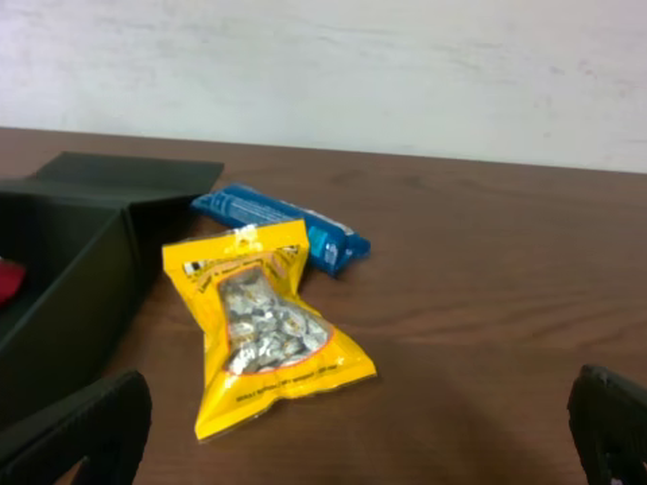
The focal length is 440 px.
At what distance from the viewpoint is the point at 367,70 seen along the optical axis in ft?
1.812

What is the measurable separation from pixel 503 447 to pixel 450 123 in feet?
1.430

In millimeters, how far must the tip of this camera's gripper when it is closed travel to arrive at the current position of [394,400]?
204

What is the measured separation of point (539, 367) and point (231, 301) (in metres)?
0.225

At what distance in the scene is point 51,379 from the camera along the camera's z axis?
25.2cm

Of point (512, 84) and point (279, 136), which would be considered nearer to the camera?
point (512, 84)

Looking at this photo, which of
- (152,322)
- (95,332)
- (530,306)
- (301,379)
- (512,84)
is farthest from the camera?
(512,84)

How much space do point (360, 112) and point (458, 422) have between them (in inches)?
16.79

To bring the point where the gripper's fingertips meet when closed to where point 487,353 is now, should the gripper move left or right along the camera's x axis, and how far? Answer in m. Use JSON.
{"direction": "right", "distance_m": 0.115}

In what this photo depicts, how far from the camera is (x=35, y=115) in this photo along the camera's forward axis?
622 mm

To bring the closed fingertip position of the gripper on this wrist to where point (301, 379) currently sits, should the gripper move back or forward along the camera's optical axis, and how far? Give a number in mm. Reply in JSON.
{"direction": "forward", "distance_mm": 175}

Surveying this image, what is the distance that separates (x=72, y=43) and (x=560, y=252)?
0.628 meters

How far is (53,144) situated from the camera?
583 millimetres

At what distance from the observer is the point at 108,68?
580 mm

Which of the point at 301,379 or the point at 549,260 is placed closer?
the point at 301,379

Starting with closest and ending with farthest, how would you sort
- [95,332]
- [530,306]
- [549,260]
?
[95,332]
[530,306]
[549,260]

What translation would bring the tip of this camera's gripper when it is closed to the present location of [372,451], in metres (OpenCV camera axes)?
(0.022, 0.088, 0.159)

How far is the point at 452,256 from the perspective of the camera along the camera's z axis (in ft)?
1.361

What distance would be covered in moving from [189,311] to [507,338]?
0.247 m

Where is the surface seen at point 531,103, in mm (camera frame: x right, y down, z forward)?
(275, -184, 554)

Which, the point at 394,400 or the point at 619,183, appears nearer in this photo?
the point at 394,400

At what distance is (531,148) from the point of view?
58.9cm

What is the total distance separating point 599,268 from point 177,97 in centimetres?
54.4

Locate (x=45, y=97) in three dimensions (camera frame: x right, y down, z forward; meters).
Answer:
(-0.370, -0.194, 0.608)

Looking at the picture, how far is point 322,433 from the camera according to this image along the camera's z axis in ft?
0.864

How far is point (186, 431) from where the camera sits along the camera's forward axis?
0.263 m

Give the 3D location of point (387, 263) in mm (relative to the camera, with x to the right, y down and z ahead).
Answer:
(60, 19, 404)
